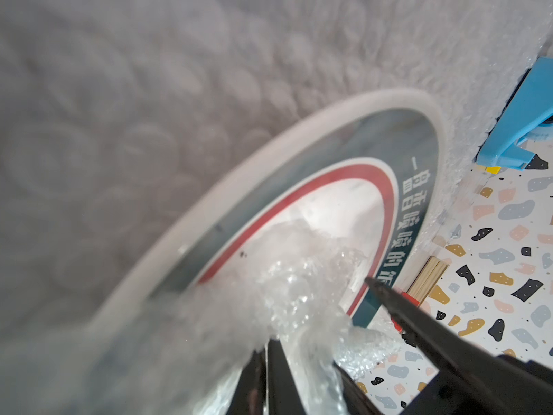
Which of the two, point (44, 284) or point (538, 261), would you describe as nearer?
point (44, 284)

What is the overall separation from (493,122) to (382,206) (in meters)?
0.219

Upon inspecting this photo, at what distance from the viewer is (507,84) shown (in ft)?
0.664

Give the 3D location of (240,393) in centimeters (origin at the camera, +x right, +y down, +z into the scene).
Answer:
(-1.1, 5.0, 6.5)

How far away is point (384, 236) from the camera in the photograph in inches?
5.27

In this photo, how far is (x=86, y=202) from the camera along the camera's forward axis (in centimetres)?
3.8

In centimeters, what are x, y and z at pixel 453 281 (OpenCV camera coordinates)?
(45.7, 18.0, 61.6)

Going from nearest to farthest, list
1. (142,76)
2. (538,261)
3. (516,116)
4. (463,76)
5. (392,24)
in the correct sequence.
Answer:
(142,76) → (392,24) → (463,76) → (516,116) → (538,261)

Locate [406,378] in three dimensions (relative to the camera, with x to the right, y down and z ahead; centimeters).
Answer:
(36.5, 44.8, 65.5)

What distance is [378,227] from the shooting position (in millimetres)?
124

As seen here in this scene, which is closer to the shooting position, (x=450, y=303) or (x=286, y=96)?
(x=286, y=96)

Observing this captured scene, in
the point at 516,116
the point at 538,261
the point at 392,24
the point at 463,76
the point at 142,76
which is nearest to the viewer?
the point at 142,76

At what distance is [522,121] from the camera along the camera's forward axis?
240mm

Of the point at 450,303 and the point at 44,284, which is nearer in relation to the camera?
the point at 44,284

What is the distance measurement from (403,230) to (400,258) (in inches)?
1.07

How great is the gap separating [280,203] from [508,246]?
0.724 metres

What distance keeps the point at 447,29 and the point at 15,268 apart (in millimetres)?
130

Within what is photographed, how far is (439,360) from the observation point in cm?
10.9

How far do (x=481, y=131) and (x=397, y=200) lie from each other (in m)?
0.175

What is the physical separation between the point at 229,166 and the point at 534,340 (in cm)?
79.5

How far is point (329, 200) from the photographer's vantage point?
0.085 meters

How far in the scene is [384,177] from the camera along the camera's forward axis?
9.8 cm

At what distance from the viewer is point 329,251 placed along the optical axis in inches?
3.81
